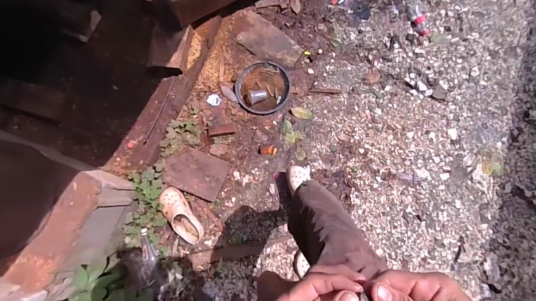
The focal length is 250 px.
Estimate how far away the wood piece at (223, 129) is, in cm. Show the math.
Edge pixels: (207, 131), (235, 127)
True span ≈ 15.4 cm
Span in pixels = √((235 - 207)² + (131 - 127)²) = 28 px
Depth = focal length × true span / span in pixels = 250 × 15.4 / 28 = 137.5 cm
